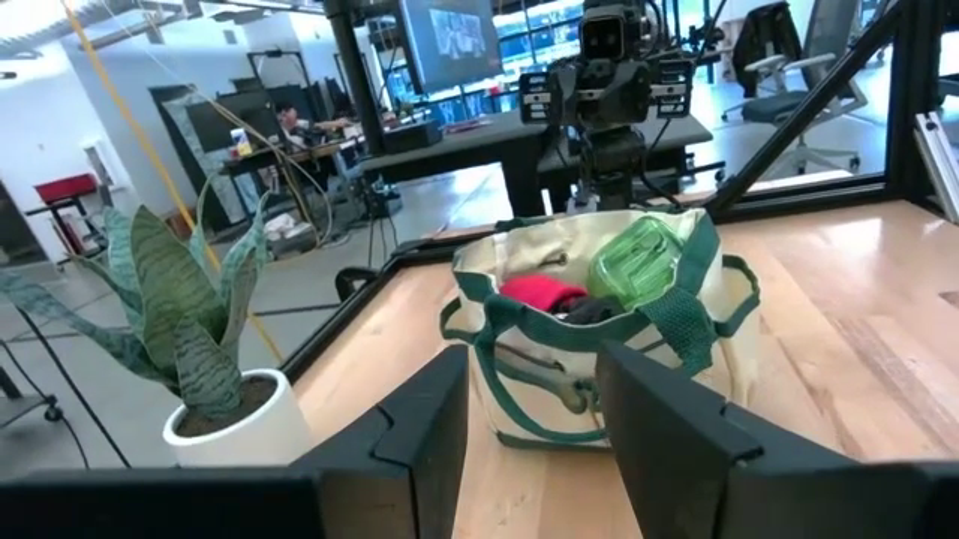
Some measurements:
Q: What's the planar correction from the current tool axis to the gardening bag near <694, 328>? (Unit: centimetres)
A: 9.2 right / 5.0 down
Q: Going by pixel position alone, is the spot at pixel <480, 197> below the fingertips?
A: no
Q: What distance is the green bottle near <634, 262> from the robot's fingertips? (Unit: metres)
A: 0.225
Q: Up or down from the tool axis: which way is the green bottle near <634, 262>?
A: down
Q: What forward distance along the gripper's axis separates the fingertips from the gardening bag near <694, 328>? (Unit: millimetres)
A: 117
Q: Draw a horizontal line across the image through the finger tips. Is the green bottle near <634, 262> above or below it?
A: above
